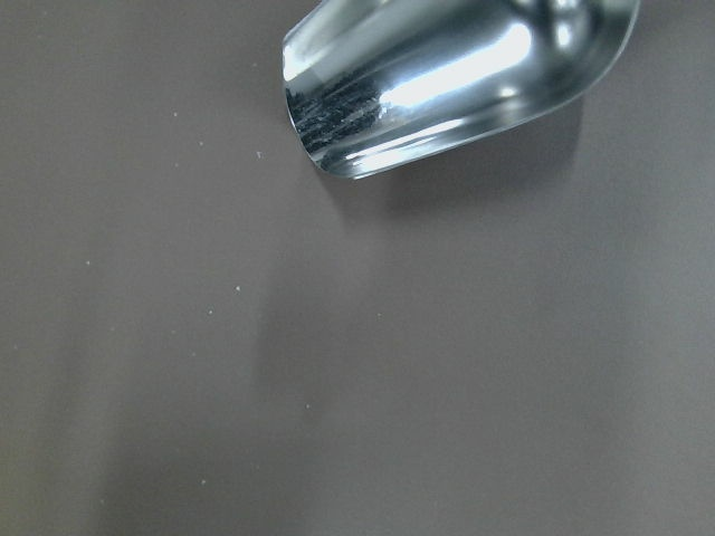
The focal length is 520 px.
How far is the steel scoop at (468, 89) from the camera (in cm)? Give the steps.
Actual size ~ 12.4 cm
Edges: (285, 89), (585, 89)
Size in the image = 585 - 285 = 300 px
Distance from the camera = focal length * actual size / size in the image = 520 * 12.4 / 300 = 21.5 cm
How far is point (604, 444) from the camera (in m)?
0.23
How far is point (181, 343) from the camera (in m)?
0.23
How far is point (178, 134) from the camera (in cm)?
24.0
